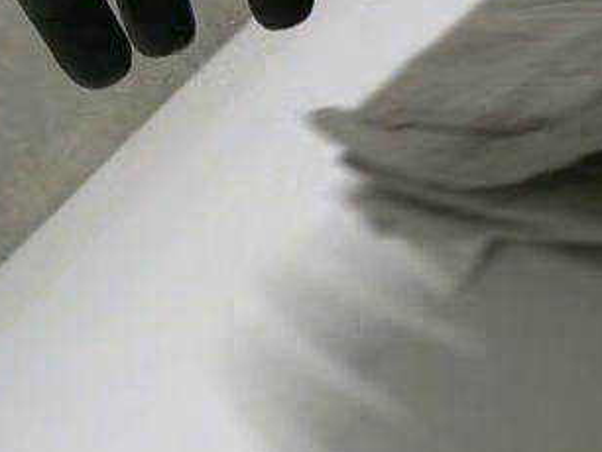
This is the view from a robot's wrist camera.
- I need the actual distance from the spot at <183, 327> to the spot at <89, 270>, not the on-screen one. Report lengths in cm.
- 15.7 centimetres
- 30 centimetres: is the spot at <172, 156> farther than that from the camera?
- yep
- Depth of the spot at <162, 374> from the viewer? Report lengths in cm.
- 31.6 centimetres
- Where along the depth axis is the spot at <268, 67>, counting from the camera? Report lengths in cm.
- 53.0 centimetres
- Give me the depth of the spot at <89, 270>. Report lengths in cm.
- 46.9 centimetres
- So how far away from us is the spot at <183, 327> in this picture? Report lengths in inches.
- 13.1 inches
